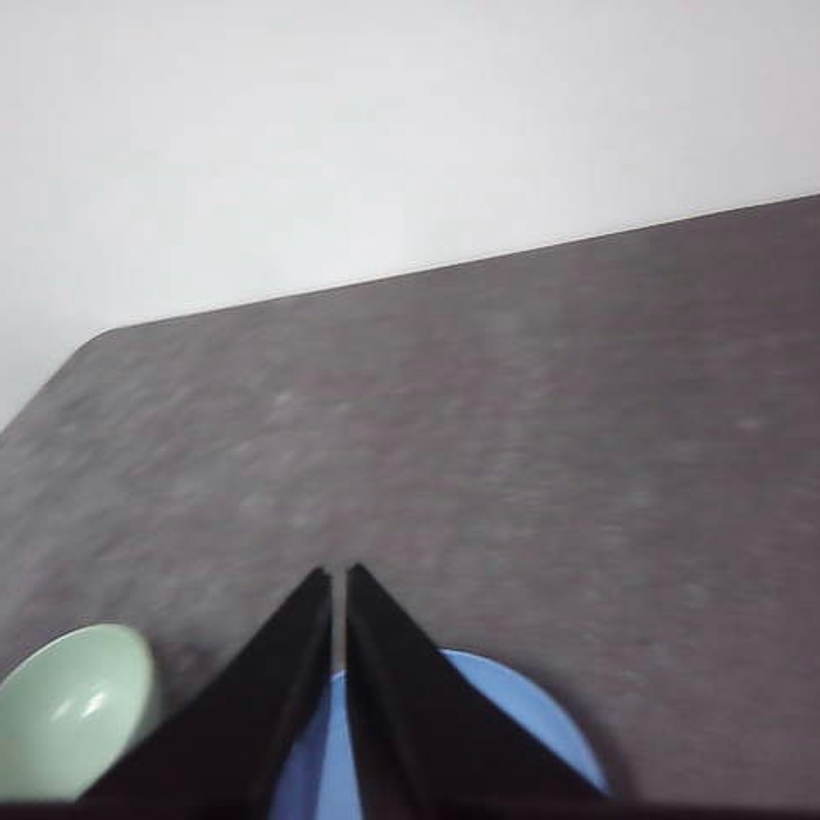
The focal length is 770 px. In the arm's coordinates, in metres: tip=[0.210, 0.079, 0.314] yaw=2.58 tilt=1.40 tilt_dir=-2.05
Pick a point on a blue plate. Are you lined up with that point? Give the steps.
Blue plate: at (532, 708)
Spot straight below the gripper: below the image
Error right in the image ≈ -0.016 m
Error up in the image ≈ 0.163 m
Image right, in the arm's axes = (cos(yaw), sin(yaw)) = (cos(2.58), sin(2.58)) = (-0.846, 0.533)
Image up, in the arm's axes = (-sin(yaw), cos(yaw)) = (-0.533, -0.846)
Move = error right * image right + error up * image up = -0.016 * (-0.846, 0.533) + 0.163 * (-0.533, -0.846) = (-0.073, -0.146) m
New position = tip + move = (0.210, 0.079) + (-0.073, -0.146) = (0.137, -0.067) m
Distance to move = sqrt((-0.073)^2 + (-0.146)^2) = 0.163 m
Lined up (within 0.02 m)? 0.163 >= 0.02, so no
